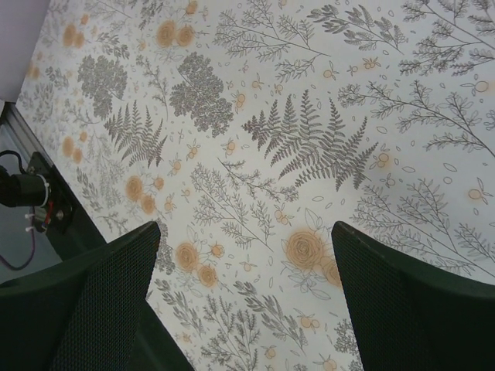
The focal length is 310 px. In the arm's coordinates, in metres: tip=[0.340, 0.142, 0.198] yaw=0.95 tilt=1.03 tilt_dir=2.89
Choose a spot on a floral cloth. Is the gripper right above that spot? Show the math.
Floral cloth: pixel (244, 124)
Going straight down, the gripper lands at: (342, 217)
Error right in the image ≈ -0.115 m
Error up in the image ≈ 0.111 m
Image right, in the arm's axes = (cos(yaw), sin(yaw)) = (cos(0.95), sin(0.95)) = (0.582, 0.813)
Image up, in the arm's axes = (-sin(yaw), cos(yaw)) = (-0.813, 0.582)
Move = error right × image right + error up × image up = -0.115 × (0.582, 0.813) + 0.111 × (-0.813, 0.582) = (-0.157, -0.029) m
New position = tip + move = (0.340, 0.142) + (-0.157, -0.029) = (0.183, 0.113) m
Length of the move = √((-0.157)² + (-0.029)²) = 0.160 m
Lined up (within 0.02 m)? 0.160 ≥ 0.02, so no
